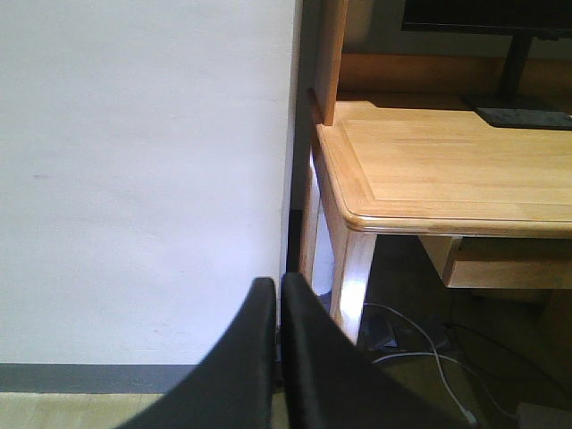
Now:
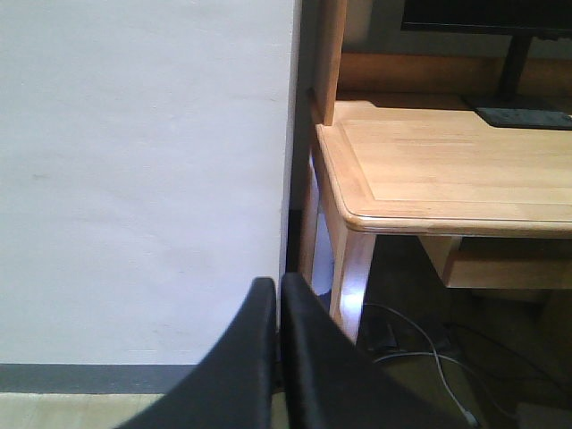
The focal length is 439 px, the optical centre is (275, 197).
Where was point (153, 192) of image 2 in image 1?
[154, 192]
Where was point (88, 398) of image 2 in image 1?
[88, 398]
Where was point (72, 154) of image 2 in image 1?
[73, 154]
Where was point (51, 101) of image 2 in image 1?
[52, 101]
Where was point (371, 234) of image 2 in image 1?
[371, 234]
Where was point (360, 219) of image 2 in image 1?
[361, 219]
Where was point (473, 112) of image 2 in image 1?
[473, 112]
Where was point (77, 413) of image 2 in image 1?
[78, 413]
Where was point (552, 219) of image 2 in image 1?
[553, 219]
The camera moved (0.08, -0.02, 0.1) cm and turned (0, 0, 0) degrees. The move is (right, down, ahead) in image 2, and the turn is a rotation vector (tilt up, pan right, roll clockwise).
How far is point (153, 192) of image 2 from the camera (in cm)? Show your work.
In image 1: (154, 192)
Lens distortion: small
Corrected for the turn = (154, 192) rotated by (0, 0, 0) degrees = (154, 192)
Shift in x = 154 - 153 = 1 px, too small to triangulate
Depth by eye: about 83.1 cm
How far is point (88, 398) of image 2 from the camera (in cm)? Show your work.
In image 1: (88, 398)
Lens distortion: small
Corrected for the turn = (88, 398) rotated by (0, 0, 0) degrees = (88, 398)
Shift in x = 88 - 88 = 0 px, too small to triangulate
Depth by eye: about 110.6 cm
